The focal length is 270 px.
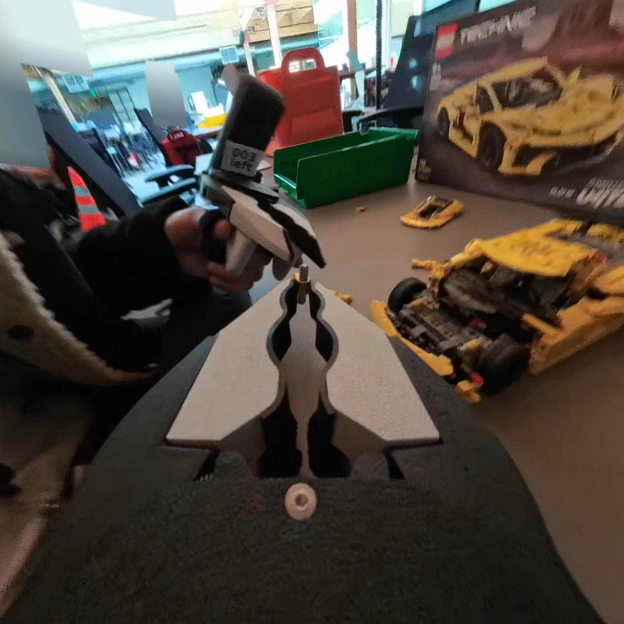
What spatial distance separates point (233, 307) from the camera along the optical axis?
0.323 m

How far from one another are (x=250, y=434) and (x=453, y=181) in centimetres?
67.0

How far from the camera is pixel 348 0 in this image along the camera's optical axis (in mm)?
4022

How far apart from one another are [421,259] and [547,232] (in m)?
0.133

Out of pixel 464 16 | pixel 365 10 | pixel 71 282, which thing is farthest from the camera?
pixel 365 10

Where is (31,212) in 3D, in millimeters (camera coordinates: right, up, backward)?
(-244, 86, -233)

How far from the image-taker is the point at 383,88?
281.1cm

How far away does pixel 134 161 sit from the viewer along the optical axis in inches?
176.66

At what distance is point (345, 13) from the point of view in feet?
13.576

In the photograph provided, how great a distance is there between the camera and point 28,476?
0.204 meters

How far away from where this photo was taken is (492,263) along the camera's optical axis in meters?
0.281

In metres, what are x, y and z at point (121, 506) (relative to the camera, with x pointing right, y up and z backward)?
(-0.036, -0.037, -0.052)

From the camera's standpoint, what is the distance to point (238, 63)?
4.750 meters

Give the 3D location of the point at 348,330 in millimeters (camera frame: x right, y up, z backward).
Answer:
(13, -7, -99)

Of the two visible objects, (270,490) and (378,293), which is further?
(378,293)

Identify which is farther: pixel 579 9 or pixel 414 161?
pixel 414 161

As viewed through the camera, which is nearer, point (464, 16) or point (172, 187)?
point (464, 16)

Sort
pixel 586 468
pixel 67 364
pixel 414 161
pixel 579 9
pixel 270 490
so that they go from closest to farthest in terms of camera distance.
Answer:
pixel 270 490, pixel 586 468, pixel 67 364, pixel 579 9, pixel 414 161

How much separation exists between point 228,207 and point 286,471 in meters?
0.191

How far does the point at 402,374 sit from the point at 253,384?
0.043 metres

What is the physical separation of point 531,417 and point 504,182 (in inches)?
18.36

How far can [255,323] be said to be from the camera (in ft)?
0.331

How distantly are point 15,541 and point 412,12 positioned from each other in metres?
7.064
